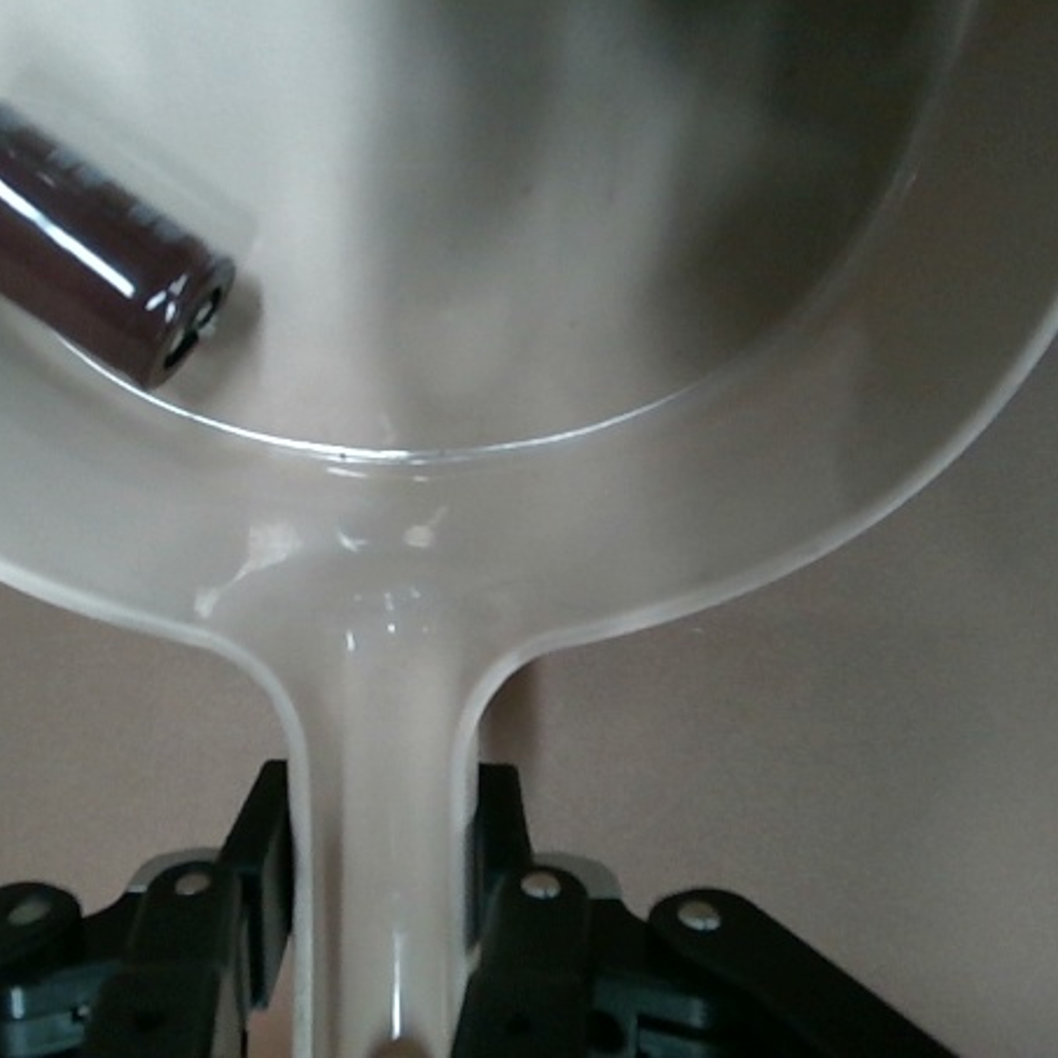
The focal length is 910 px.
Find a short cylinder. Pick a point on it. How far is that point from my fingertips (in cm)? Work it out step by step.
Where the fingertips would meet: pixel (387, 849), depth ≈ 16.4 cm
Short cylinder: pixel (68, 244), depth ≈ 15.9 cm
Ahead = object depth − fingertip depth = 15.9 − 16.4 = -0.5 cm
Right of the fingertips ≈ -5.6 cm
Down from the fingertips ≈ -10.9 cm
Straight-line distance = √(ahead² + right² + down²) = √((-0.5)² + (-5.6)² + (-10.9)²) = 12.3 cm
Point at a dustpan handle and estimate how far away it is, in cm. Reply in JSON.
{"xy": [384, 851], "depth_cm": 13.6}
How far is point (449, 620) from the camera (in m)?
0.150
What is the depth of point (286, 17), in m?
0.160
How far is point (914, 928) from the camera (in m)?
0.223
